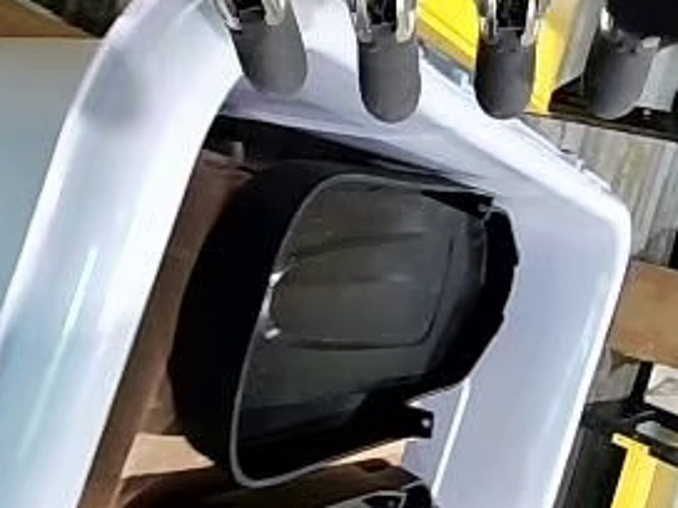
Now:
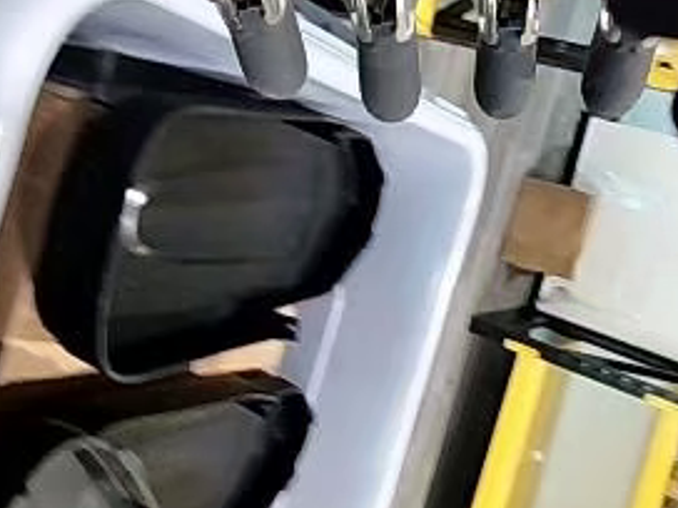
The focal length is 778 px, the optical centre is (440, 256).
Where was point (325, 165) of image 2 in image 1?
[459, 240]
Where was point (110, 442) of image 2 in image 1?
out of view
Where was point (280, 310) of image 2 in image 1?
[412, 402]
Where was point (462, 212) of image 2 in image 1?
[600, 297]
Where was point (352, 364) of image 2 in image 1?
[477, 456]
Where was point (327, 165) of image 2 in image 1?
[462, 240]
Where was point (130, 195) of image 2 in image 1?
[271, 270]
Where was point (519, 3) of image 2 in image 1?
on the gripper
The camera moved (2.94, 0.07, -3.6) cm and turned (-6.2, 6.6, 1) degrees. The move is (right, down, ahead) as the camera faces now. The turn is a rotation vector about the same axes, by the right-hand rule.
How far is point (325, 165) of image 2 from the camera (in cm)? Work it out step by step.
In image 1: (459, 240)
Lens distortion: small
With the camera's turn undone = (459, 240) rotated by (6.2, -6.6, -1) degrees = (368, 155)
Disparity in x = 368 − 325 = 43 px
Pixels from centre = 368 − 440 = -72 px
Depth = (focal length × move right − pixels from centre × move ahead) / disparity = (778 × 2.94 − (-72) × (-3.6)) / 43 = (2287.32 − 259.2) / 43 = 2028.12 / 43 = 47.2 cm
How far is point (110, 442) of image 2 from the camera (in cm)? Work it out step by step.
In image 1: out of view, so can't triangulate
Depth ≈ 34.0 cm
